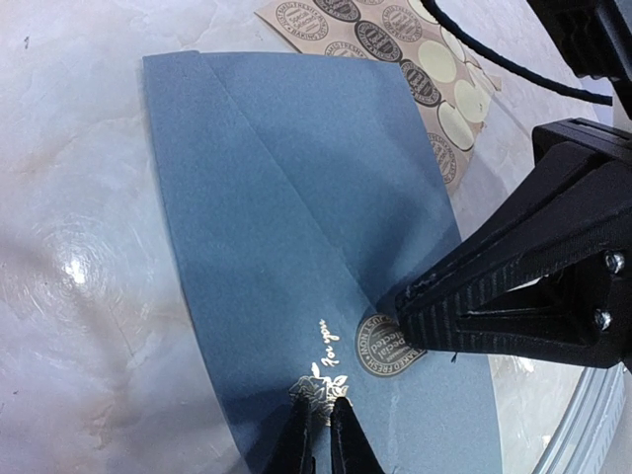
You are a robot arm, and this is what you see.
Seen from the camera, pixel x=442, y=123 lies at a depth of 15.5 cm.
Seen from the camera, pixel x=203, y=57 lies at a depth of 10.4 cm.
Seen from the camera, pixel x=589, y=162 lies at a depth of 7.7 cm.
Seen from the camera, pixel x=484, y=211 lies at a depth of 15.9 cm.
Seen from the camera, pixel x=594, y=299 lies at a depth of 7.8 cm.
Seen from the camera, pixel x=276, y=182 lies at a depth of 10.7 cm.
